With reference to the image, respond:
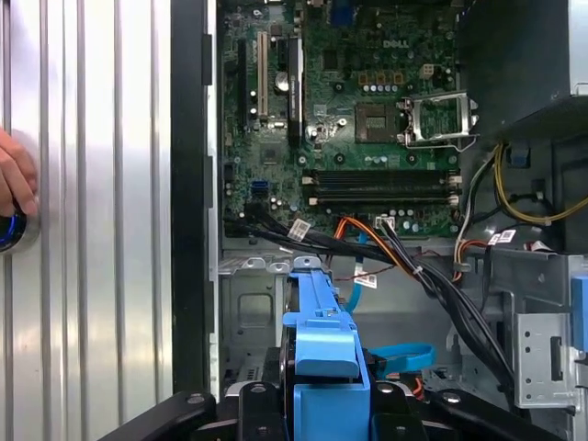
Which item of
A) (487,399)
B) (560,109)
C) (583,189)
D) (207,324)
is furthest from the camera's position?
(583,189)

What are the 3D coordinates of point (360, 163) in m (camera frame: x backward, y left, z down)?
(-0.381, -0.072, -0.064)

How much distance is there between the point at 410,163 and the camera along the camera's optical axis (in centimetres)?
38.0

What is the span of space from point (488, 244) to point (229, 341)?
0.884ft

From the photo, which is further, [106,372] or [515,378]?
[106,372]

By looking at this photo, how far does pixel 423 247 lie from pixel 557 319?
161 mm

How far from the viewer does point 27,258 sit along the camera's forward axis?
0.392 metres

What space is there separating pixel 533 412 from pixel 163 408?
284mm

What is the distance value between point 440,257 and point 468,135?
12.8 centimetres

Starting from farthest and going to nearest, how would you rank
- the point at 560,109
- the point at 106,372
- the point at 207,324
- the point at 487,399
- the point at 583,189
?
the point at 106,372, the point at 583,189, the point at 487,399, the point at 560,109, the point at 207,324

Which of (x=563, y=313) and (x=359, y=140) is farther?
(x=359, y=140)

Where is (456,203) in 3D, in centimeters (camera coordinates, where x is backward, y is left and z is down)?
(-37.3, -16.9, -2.2)

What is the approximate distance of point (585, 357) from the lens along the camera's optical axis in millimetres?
233

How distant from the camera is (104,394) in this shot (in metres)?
0.391

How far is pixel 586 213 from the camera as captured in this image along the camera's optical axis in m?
0.353

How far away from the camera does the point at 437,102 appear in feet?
1.254

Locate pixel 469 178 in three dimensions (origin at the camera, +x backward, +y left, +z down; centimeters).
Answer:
(-39.0, -19.1, -4.9)

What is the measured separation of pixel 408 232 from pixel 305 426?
0.302 meters

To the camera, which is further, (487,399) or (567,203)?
(567,203)

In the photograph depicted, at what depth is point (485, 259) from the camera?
31.4 centimetres

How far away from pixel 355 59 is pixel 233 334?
12.52 inches

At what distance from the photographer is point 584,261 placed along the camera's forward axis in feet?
0.767

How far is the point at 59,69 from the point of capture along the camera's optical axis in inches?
15.50
